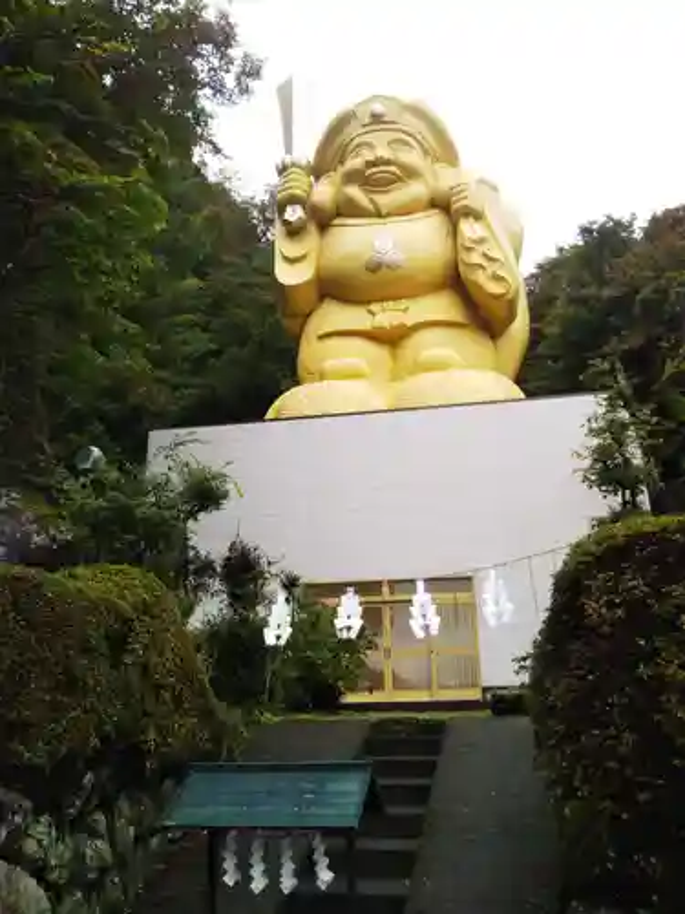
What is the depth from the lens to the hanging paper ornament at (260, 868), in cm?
508.2
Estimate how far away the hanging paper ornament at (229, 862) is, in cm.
520.7
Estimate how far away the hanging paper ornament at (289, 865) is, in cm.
507.4
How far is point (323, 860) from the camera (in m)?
5.152
